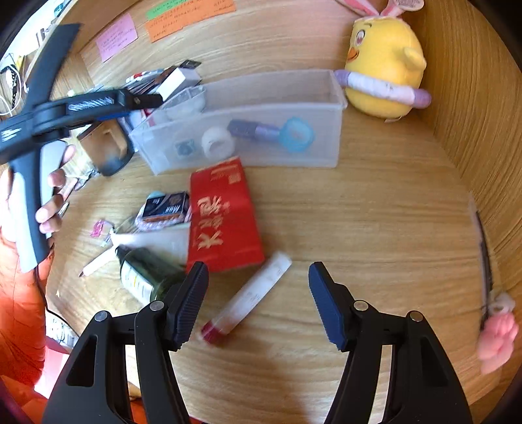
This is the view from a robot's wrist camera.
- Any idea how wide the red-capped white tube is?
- 1.6 cm.
